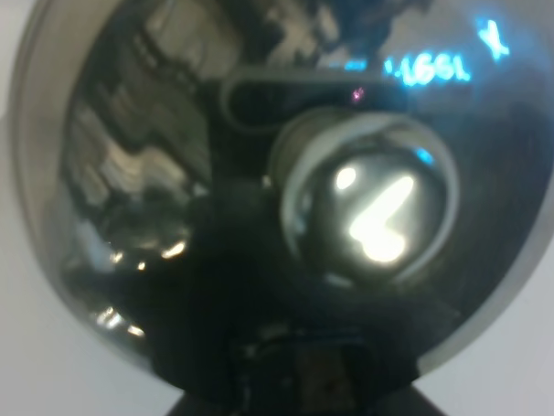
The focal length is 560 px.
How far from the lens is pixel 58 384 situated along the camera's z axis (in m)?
0.33

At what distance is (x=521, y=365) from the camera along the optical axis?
0.41 metres

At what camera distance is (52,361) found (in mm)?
334

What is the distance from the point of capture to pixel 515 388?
40.1 cm

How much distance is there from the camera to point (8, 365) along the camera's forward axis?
330 millimetres
